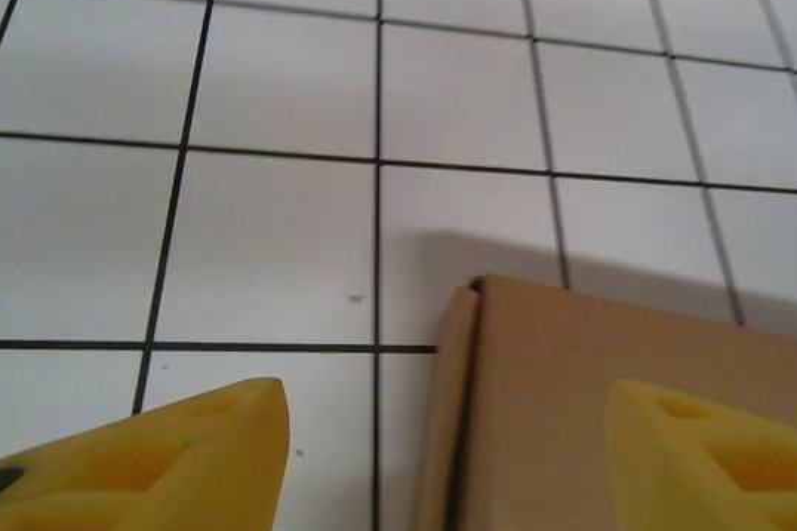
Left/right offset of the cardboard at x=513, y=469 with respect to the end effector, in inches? About 1.0 in right.
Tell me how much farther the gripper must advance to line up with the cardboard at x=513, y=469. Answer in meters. About 0.069 m, forward only.
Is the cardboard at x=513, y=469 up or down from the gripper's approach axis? It's down in the gripper's frame.
